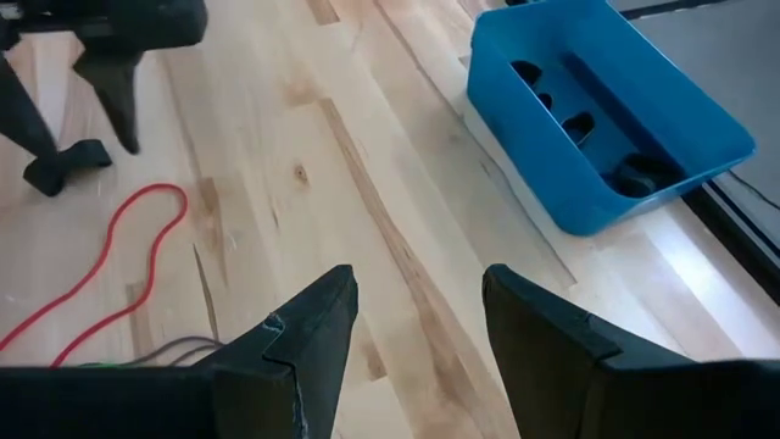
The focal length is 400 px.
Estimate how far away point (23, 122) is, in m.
0.23
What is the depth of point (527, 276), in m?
0.27
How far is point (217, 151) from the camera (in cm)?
30.0
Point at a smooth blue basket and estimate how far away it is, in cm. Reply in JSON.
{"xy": [607, 78], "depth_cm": 34.6}
